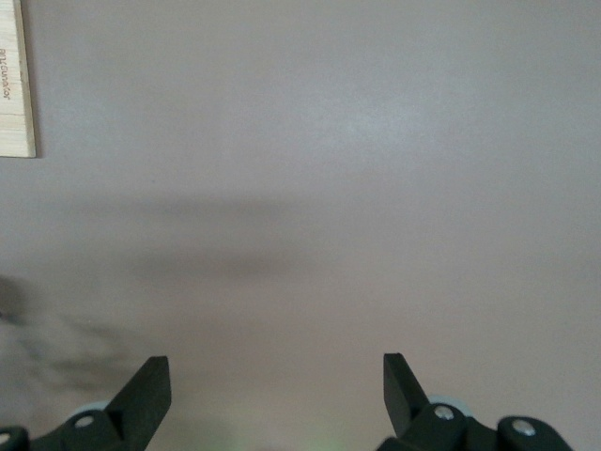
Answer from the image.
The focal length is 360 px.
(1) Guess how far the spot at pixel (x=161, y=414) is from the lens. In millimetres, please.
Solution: The depth is 140 millimetres.
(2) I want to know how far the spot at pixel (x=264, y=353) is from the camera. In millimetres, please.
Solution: I'd say 635 millimetres.
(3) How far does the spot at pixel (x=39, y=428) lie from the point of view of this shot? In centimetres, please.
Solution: 67.0 centimetres from the camera.
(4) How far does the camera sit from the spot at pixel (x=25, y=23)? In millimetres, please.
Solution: The spot at pixel (x=25, y=23) sits about 534 millimetres away.
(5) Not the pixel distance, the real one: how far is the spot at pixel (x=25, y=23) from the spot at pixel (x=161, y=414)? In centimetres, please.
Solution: Looks like 64.9 centimetres.
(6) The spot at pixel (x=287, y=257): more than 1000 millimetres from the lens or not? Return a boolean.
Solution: False
